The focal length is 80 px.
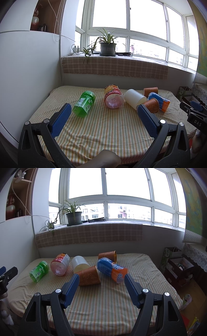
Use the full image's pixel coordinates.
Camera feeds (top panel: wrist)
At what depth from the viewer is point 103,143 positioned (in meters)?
0.184

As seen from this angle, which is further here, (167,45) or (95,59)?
(167,45)

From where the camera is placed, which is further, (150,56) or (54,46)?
(150,56)

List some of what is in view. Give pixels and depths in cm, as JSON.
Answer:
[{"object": "potted plant", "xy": [107, 48], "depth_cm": 61.4}, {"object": "pink-red bottle", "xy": [113, 96], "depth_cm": 31.8}, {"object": "white cup", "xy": [134, 98], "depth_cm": 31.7}, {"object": "green bottle", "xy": [84, 103], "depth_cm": 28.2}, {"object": "blue-orange bottle", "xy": [159, 100], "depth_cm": 30.3}]

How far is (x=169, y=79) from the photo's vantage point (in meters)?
0.575

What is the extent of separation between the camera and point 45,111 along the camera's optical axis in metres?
0.275

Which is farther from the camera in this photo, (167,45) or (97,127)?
(167,45)

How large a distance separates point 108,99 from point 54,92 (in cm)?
35.4

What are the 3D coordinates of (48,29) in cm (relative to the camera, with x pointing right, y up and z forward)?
(-45.2, 42.7, 41.5)

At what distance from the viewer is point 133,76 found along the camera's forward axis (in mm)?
585

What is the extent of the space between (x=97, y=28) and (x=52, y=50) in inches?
38.20

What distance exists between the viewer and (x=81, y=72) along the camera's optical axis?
0.596 meters

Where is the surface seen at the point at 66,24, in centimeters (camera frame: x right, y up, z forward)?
(-33.4, 51.9, 51.7)

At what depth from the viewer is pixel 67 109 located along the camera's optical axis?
0.094 meters

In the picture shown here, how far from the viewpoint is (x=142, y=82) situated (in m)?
0.598

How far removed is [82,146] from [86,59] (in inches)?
20.91

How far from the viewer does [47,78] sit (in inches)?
17.07

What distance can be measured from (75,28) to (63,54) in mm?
462
